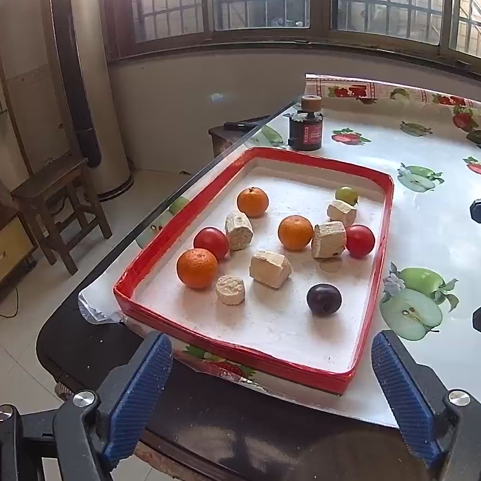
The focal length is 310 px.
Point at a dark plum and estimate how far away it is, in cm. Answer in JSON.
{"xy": [324, 298], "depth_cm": 24.2}
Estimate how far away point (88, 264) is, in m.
1.40
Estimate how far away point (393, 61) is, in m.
1.19
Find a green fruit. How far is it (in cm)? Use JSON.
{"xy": [346, 196], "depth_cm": 35.9}
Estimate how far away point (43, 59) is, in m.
1.23
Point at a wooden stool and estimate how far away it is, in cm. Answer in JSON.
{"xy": [51, 178], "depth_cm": 118.1}
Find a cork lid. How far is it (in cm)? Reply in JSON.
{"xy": [311, 102], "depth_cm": 46.3}
